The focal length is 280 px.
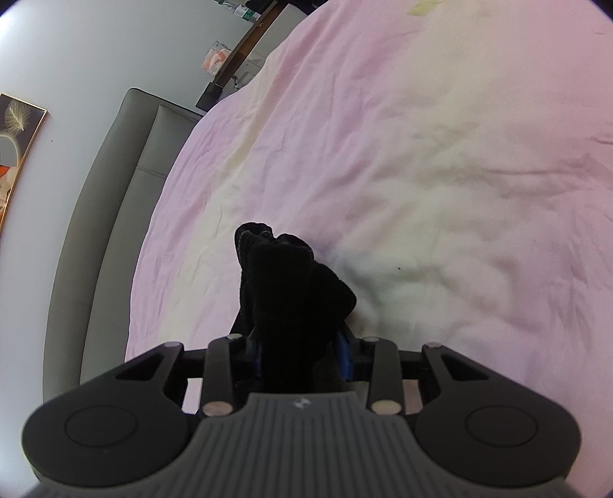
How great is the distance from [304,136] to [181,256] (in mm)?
418

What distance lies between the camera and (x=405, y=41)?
0.177m

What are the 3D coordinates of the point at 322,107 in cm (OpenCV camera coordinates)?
(2.1, -16.3, 27.4)

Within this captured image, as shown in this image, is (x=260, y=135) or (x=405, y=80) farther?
(x=260, y=135)

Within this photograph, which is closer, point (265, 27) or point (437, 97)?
point (437, 97)

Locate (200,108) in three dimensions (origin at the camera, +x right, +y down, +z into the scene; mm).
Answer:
(-526, -770, 1239)

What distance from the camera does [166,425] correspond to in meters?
0.048

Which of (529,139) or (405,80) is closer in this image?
(529,139)

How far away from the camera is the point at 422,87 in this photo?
165mm

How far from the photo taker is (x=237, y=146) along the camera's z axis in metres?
0.489

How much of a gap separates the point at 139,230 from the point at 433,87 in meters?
1.115

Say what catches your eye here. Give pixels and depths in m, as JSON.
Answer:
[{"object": "sheet", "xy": [440, 172], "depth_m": 0.147}, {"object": "pants", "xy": [283, 276], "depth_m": 0.113}, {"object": "grey headboard", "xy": [114, 191], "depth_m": 0.978}]

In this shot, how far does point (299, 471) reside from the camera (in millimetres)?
40

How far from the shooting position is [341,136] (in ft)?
0.790

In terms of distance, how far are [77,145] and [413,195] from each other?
146.1 cm

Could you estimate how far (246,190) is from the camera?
1.341 feet

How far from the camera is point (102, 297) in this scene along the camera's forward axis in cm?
96.7

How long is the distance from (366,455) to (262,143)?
422 millimetres
